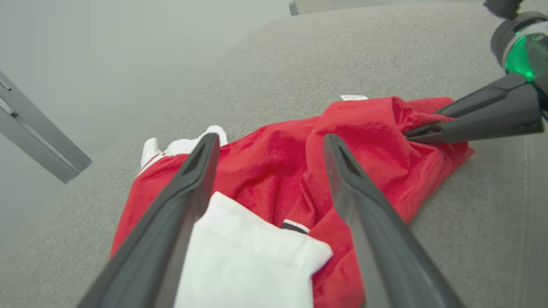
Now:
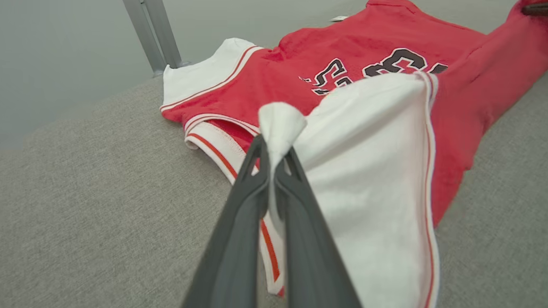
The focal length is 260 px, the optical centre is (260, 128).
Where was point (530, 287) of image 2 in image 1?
out of view
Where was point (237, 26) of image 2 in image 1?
[139, 103]
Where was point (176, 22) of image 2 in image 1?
[69, 126]
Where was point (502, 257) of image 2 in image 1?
out of view
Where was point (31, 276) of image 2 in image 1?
out of view
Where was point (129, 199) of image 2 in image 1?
out of view
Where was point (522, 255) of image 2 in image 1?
out of view
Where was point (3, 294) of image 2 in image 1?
out of view
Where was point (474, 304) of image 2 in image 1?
out of view
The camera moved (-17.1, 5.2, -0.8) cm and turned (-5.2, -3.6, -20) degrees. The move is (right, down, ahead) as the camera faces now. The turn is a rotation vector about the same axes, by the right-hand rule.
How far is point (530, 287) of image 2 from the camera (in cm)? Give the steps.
Same point in image 1: out of view, so can't triangulate
Depth by eye ≈ 14.2 cm
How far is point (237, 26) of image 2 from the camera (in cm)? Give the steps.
Same point in image 1: (139, 103)
Lens distortion: small
Without the rotation = (139, 103) rotated by (5.2, 3.6, 20) degrees = (176, 43)
Parallax in x = 176 - 237 = -61 px
Pixels from centre = 176 - 260 = -84 px
Depth = (focal length * move right - pixels from centre * move ahead) / parallax = (260 * (-17.1) - (-84) * (-0.8)) / (-61) = (-4446 - 67.2) / (-61) = -4513.2 / (-61) = 74.0 cm
